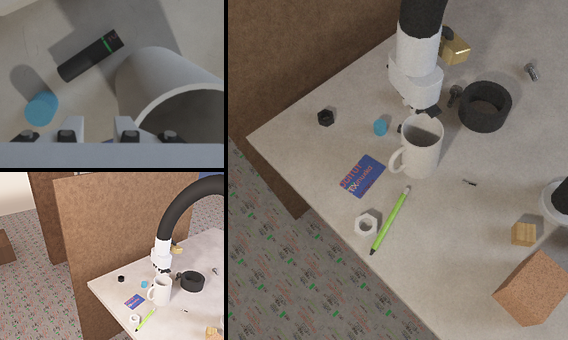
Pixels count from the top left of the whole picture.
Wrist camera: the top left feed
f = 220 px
How far in front of the tool tip does the mug at (191, 108) sit along the tool axis, ignoring sideways offset? Reply in plain English.

In the pointing direction, the distance still to close between the jaws and the mug at (191, 108) is 8.8 cm.

4 cm forward along the gripper axis — would that still leave it short of the battery at (90, 56)?

Yes.

From the wrist camera view, is the cap at (41, 108) on the gripper's left side?

Yes.

Let me know the depth of the cap at (41, 108). Reply in plain English.

From the viewpoint of this photo, the cap at (41, 108) is 20.3 cm away.

does the tool need to go right to center on the mug at (191, 108)

Yes.

